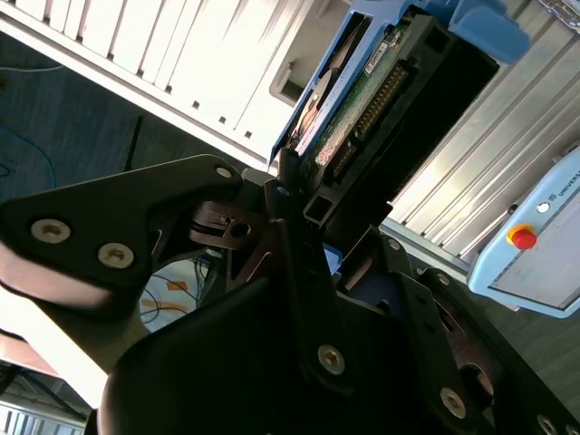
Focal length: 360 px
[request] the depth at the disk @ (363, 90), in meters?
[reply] 0.120 meters.
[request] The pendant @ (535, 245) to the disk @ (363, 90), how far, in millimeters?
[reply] 544 millimeters.
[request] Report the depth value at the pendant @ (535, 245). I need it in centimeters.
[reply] 53.3 centimeters.
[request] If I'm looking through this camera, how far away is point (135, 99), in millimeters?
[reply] 479 millimeters.
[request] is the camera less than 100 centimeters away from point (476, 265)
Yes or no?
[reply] Yes.
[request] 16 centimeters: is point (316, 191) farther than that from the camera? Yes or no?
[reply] No.
